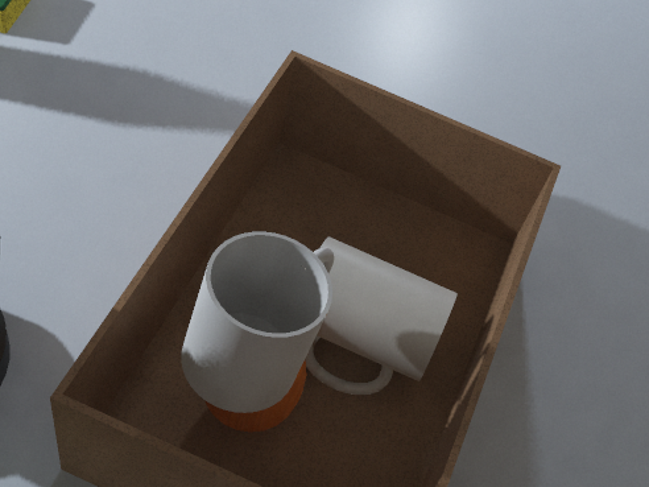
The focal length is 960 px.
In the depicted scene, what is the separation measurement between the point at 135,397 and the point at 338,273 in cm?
18.8

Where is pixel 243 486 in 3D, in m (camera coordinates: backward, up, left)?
(-0.618, -0.155, 0.051)

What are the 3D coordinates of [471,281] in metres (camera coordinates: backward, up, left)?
(-0.883, -0.036, -0.137)

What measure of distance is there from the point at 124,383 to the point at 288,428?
13.5 centimetres

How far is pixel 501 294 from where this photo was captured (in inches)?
30.99

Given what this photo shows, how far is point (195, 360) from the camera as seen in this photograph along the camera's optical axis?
2.162 feet

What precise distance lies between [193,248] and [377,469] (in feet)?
0.767

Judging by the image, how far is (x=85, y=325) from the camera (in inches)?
31.54

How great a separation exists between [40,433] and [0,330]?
3.30 inches

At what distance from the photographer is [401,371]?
0.764m

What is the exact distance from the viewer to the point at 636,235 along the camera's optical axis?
3.121 ft

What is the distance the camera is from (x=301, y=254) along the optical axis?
0.658 m

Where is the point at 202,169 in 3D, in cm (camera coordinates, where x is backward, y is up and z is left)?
(-91.3, 7.0, 11.5)

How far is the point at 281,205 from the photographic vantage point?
2.952 feet

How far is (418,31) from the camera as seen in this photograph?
107.6cm

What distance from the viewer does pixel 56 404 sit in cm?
63.7
